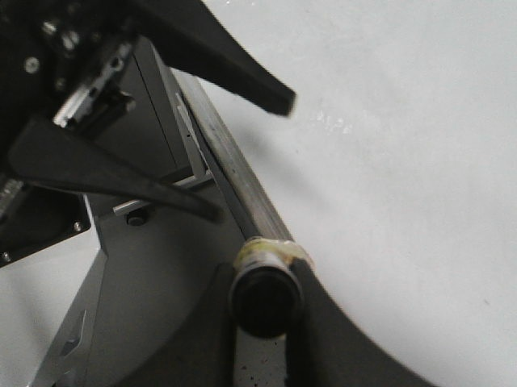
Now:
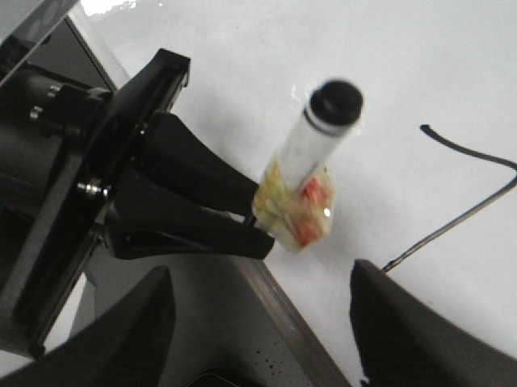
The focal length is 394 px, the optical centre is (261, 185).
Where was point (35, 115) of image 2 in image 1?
moved
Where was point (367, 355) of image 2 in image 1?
on the gripper
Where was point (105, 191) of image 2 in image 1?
moved
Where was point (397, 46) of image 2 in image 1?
[478, 38]
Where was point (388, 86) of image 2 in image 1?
[464, 77]
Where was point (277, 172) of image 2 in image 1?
moved
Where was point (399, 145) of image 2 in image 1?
[468, 137]
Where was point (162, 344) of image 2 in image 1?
on the gripper
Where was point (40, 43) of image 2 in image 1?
moved
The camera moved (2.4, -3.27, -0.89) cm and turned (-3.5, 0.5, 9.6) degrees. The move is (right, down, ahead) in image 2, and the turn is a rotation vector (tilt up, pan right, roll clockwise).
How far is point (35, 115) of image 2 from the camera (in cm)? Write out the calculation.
Match in image 1: it moved, so can't triangulate
Depth ≈ 15.4 cm
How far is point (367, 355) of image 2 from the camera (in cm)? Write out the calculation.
Match in image 1: it moves with the camera, so can't triangulate
Depth ≈ 10.1 cm
